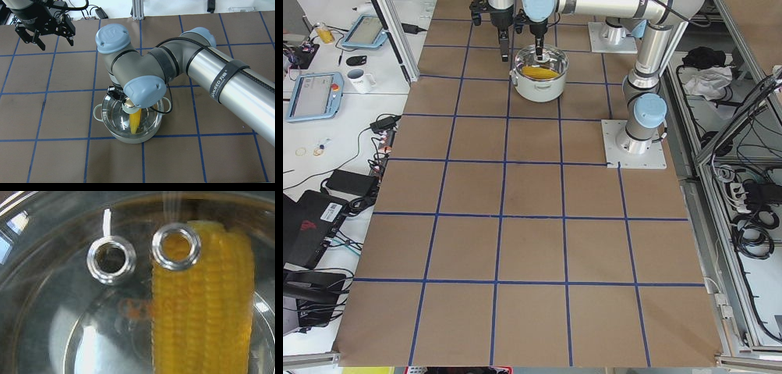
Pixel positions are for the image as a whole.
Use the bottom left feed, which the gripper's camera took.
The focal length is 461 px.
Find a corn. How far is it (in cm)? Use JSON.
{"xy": [200, 329], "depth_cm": 21.2}
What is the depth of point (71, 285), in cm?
20.7
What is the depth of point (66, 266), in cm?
19.5
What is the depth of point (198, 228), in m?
0.198
